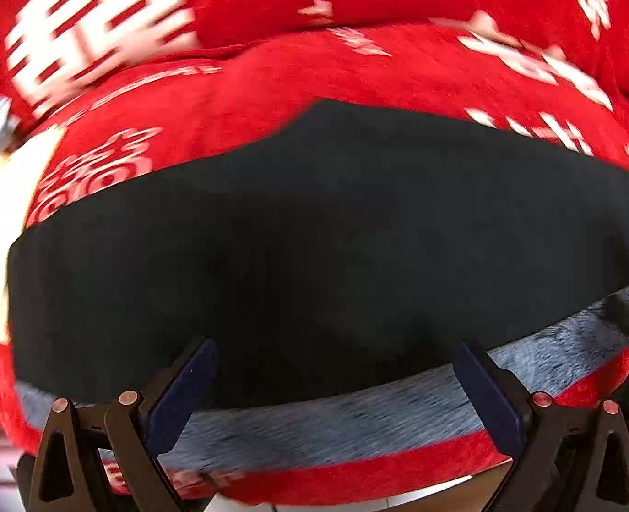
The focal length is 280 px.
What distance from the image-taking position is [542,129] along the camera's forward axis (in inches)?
7.28

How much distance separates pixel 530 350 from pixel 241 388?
14.7 cm

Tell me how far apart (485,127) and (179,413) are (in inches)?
9.22

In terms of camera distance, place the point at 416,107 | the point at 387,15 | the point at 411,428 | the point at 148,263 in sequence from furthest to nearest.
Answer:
the point at 387,15, the point at 416,107, the point at 148,263, the point at 411,428

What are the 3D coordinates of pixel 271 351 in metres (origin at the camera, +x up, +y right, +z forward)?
(-0.044, -0.020, 0.124)

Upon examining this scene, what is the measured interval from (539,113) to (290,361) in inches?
12.69

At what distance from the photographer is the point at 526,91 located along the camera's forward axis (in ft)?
0.719

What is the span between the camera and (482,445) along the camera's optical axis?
11.4 cm

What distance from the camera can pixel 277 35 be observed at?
1.032 ft

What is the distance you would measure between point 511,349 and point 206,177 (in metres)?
0.199

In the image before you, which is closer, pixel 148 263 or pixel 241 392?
pixel 241 392

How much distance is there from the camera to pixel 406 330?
0.402 ft

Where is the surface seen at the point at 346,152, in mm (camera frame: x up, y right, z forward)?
(59, 18, 154)

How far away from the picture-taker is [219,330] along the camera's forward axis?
129 millimetres

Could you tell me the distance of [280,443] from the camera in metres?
0.108

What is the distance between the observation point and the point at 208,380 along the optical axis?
0.330 ft

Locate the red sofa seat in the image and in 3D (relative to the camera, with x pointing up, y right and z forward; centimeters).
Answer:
(376, 66), at (19.2, 6.0, 23.6)

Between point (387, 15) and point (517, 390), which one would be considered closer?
point (517, 390)
